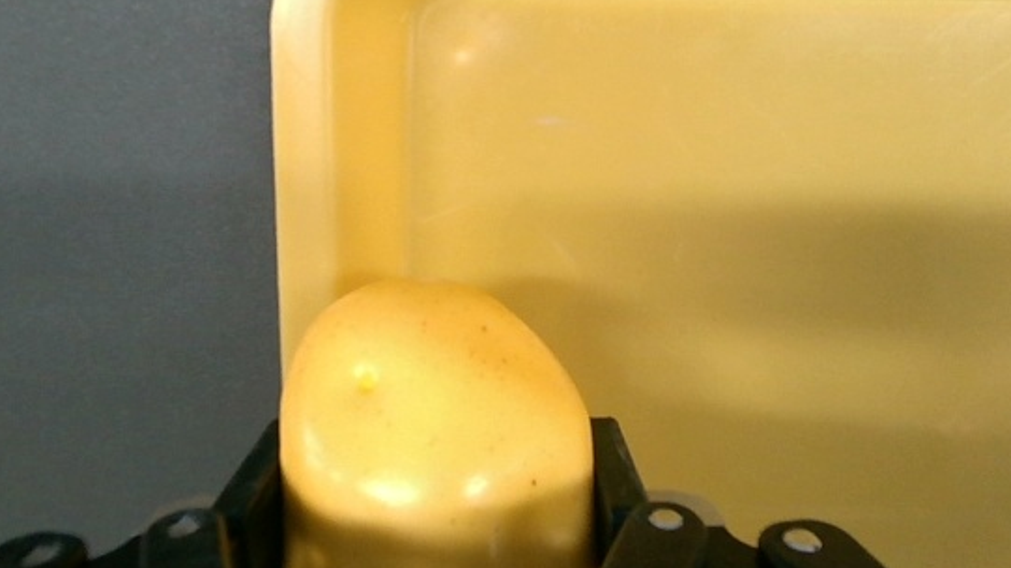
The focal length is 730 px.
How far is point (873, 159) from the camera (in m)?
0.174
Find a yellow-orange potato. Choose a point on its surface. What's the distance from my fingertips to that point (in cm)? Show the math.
Where the fingertips would meet: at (446, 483), depth ≈ 16.4 cm
Yellow-orange potato: at (434, 471), depth ≈ 11.8 cm
Ahead = object depth - fingertip depth = 11.8 - 16.4 = -4.6 cm
Right of the fingertips ≈ 0.1 cm
Down from the fingertips ≈ -1.9 cm
Total distance = √(ahead² + right² + down²) = √((-4.6)² + 0.1² + (-1.9)²) = 5.0 cm
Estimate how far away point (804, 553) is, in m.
0.102
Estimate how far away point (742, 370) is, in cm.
18.5
